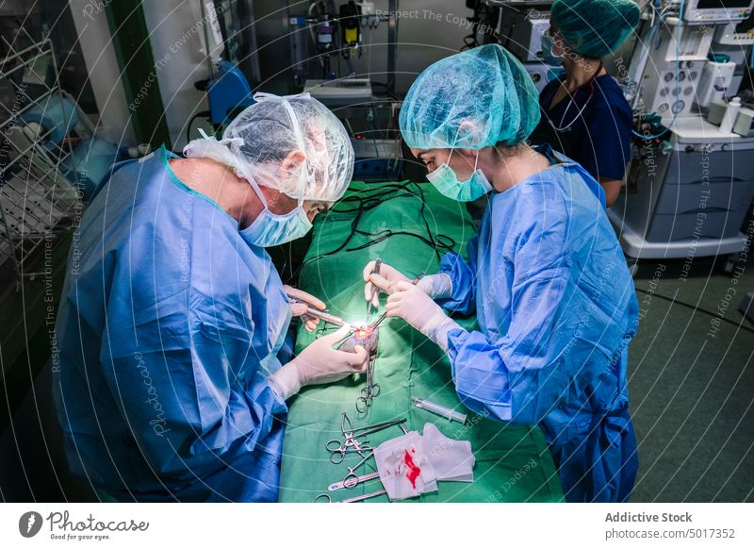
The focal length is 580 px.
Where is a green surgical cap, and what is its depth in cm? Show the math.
Pixel: (470, 102)
Endpoints: (399, 118), (535, 88)
Size in the image = sqrt((535 - 399)**2 + (118 - 88)**2) = 139 px
Physical size ~ 27.8 cm
Distance from the camera = focal length * physical size / size in the image = 580 * 27.8 / 139 = 116.0 cm
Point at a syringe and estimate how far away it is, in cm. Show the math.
Pixel: (438, 409)
Endpoints: (411, 399), (465, 420)
Size in the image = sqrt((465 - 411)**2 + (420 - 399)**2) = 58 px
Physical size ~ 12.1 cm
Distance from the camera = focal length * physical size / size in the image = 580 * 12.1 / 58 = 121.0 cm
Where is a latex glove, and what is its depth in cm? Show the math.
Pixel: (319, 365)
Endpoints: (271, 385), (361, 346)
Size in the image = sqrt((361 - 271)**2 + (385 - 346)**2) = 98 px
Physical size ~ 21.1 cm
Distance from the camera = focal length * physical size / size in the image = 580 * 21.1 / 98 = 124.9 cm
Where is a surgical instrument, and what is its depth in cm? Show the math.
Pixel: (351, 498)
Endpoints: (314, 500), (386, 492)
Size in the image = sqrt((386 - 314)**2 + (500 - 492)**2) = 72 px
Physical size ~ 13.6 cm
Distance from the camera = focal length * physical size / size in the image = 580 * 13.6 / 72 = 109.6 cm
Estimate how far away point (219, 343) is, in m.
1.036
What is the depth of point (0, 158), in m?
1.190
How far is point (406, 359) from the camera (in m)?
1.300
